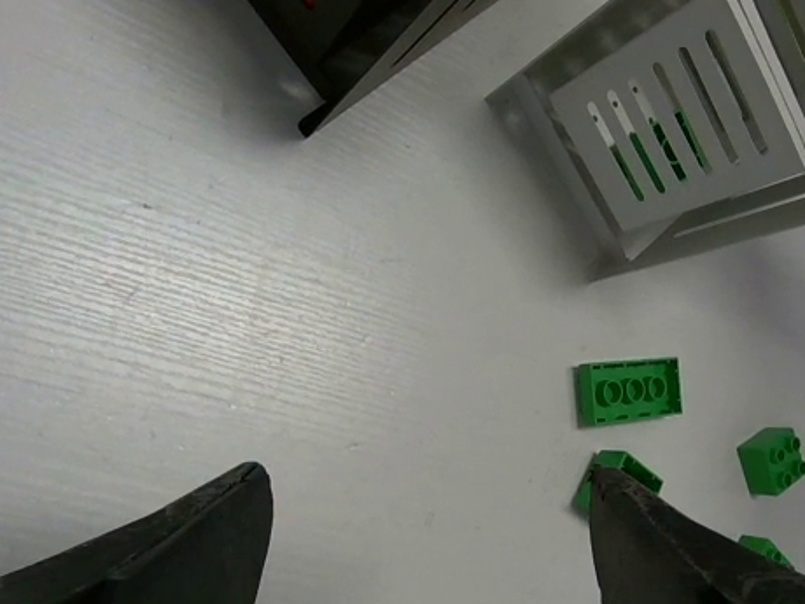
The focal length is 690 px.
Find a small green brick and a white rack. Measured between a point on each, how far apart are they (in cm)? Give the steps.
Small green brick: pixel (774, 466), depth ≈ 40.6 cm
White rack: pixel (713, 109), depth ≈ 26.7 cm
Offset in the image plane ≈ 17.7 cm
Depth offset = 40.6 - 26.7 = 13.9 cm
Distance = sqrt(offset in the image plane^2 + depth offset^2) = sqrt(17.7^2 + 13.9^2) = 22.5 cm
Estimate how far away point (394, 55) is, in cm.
24.1
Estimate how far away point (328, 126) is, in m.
0.292
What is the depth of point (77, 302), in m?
0.244
